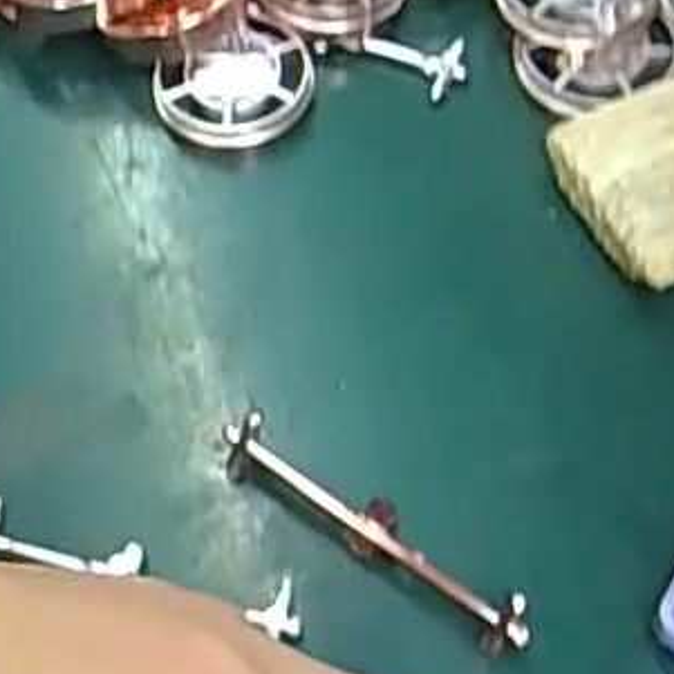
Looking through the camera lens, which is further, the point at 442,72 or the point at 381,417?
the point at 442,72

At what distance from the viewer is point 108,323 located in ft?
0.97

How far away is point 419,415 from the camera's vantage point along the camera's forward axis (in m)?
0.28

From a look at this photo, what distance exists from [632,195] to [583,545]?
8.1 cm

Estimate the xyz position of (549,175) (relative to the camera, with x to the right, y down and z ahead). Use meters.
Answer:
(0.050, -0.038, 0.312)

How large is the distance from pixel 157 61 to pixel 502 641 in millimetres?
165

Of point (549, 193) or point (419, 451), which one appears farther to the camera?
point (549, 193)

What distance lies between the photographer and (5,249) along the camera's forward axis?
310mm

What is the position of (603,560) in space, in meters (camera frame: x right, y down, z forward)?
(0.054, 0.046, 0.268)

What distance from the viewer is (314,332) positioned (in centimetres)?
29.6

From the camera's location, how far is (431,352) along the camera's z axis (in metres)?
0.29

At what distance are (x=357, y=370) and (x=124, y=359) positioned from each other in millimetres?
53

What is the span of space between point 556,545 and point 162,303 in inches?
4.09

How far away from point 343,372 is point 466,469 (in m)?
0.04

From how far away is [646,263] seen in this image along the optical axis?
291mm

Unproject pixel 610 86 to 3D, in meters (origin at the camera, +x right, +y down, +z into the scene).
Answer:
(0.065, -0.060, 0.317)

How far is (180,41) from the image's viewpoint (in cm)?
31.8

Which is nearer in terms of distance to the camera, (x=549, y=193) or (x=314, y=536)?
(x=314, y=536)

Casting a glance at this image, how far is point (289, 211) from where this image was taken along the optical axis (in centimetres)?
31.3

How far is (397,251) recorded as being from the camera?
0.30 meters

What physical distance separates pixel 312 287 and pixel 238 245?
22 millimetres
